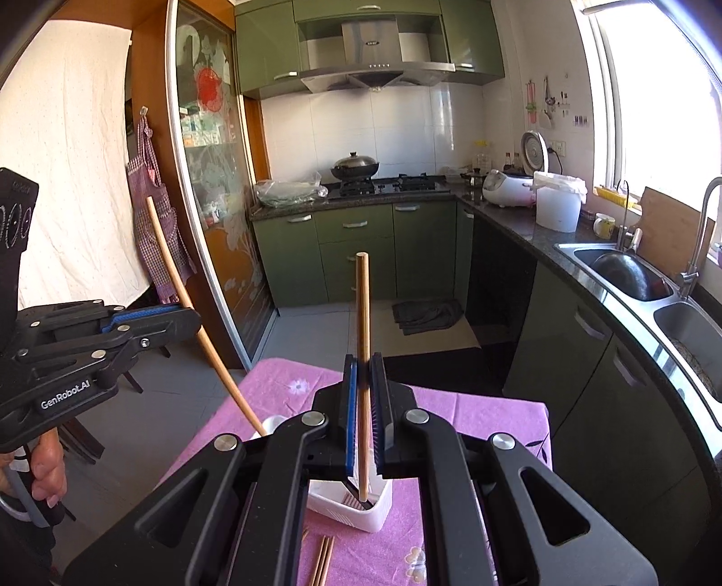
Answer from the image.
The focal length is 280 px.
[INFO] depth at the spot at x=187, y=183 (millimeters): 951
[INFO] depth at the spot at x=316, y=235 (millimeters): 1679
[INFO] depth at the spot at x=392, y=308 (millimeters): 1958
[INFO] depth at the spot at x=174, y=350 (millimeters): 1762
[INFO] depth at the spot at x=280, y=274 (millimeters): 1830
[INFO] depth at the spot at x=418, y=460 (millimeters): 66
